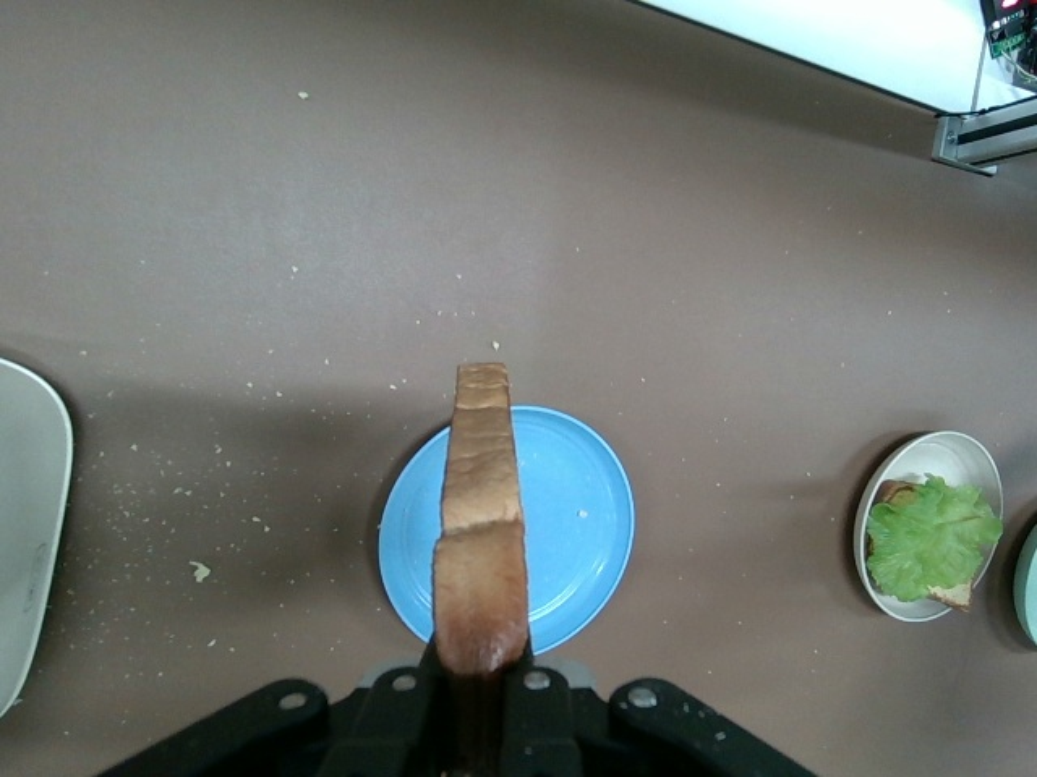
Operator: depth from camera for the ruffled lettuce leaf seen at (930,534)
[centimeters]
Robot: 60.7
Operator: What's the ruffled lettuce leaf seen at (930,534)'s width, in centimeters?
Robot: 10.8
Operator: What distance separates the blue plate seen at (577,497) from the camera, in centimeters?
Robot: 49.9
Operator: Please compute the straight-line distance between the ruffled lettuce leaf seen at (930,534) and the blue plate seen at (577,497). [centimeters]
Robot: 37.5
